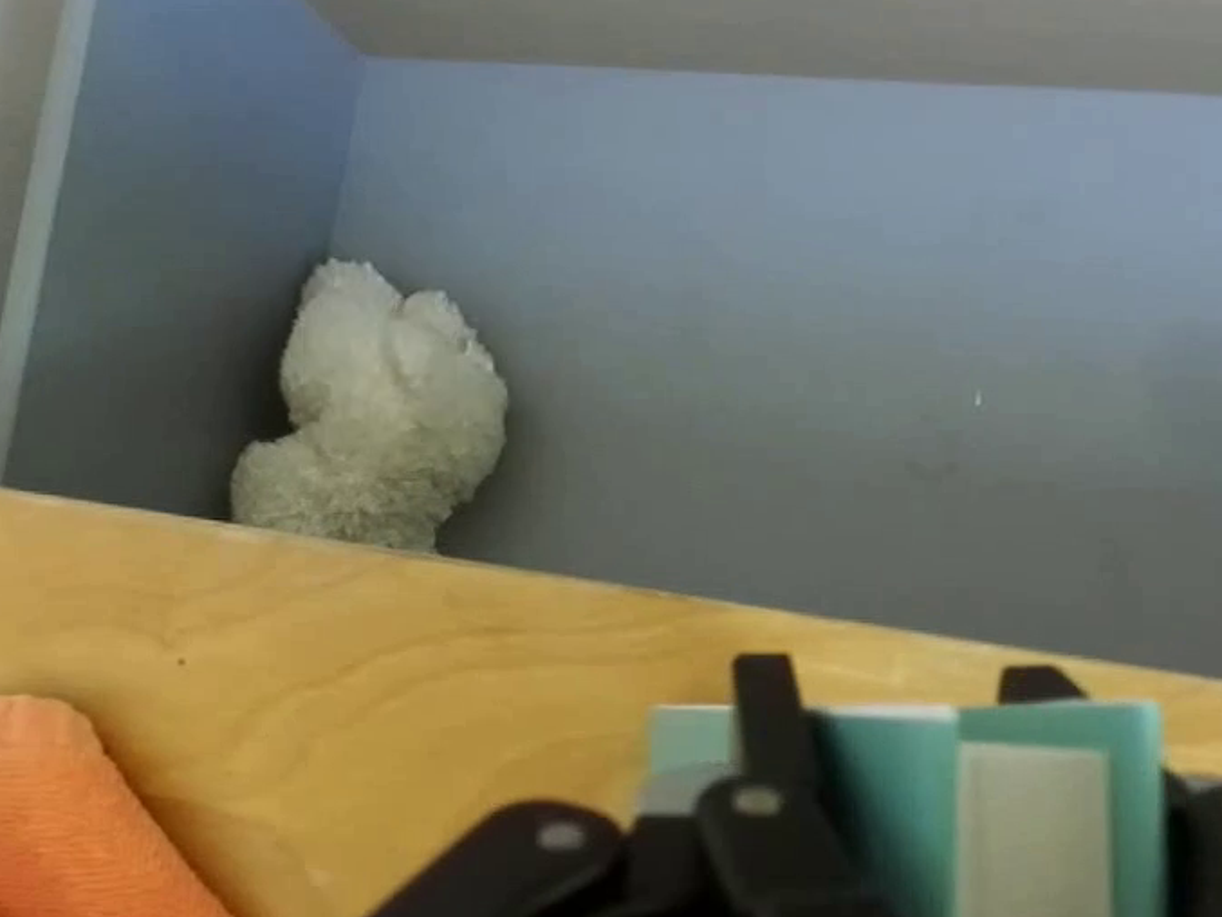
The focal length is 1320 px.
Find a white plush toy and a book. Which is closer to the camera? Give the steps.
White plush toy: at (383, 459), depth ≈ 48.4 cm
Book: at (1000, 796), depth ≈ 14.1 cm
Depths: 14.1 < 48.4
Closer to the camera: book
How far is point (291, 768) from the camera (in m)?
0.305
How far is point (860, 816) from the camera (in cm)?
14.9
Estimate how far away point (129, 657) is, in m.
0.318
